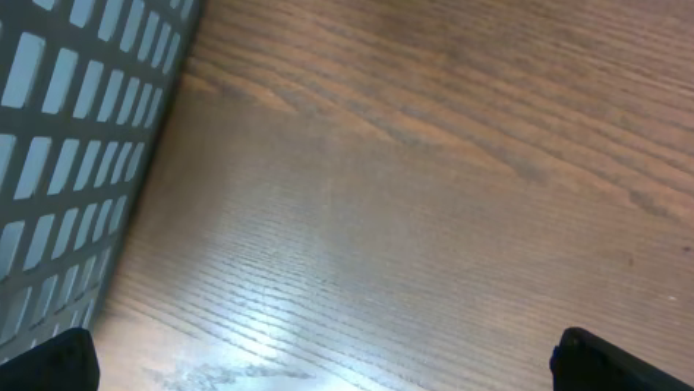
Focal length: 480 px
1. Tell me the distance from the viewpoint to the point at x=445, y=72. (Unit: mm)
It's roughly 343 mm from the lens.
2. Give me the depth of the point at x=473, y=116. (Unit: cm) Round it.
Looks like 34 cm.
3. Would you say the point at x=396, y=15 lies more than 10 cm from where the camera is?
yep
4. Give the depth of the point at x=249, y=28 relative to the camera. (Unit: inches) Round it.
Estimated at 14 in.
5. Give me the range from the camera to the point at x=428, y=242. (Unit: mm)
Approximately 349 mm.
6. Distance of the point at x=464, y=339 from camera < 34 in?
yep
